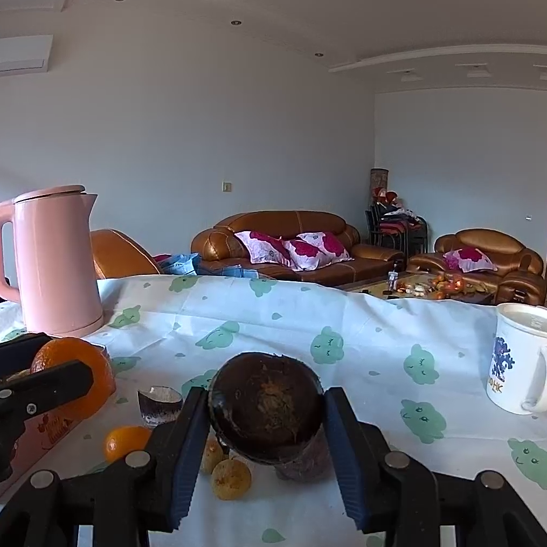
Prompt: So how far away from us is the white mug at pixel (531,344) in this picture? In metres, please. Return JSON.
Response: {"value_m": 0.234}

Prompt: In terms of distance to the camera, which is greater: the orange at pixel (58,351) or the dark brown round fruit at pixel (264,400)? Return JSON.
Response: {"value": "orange"}

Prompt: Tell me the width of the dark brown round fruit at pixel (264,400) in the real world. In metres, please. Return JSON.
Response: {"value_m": 0.040}

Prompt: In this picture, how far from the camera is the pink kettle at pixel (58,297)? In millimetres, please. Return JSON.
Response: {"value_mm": 421}

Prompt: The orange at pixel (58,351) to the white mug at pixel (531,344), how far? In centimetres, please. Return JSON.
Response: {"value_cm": 36.7}

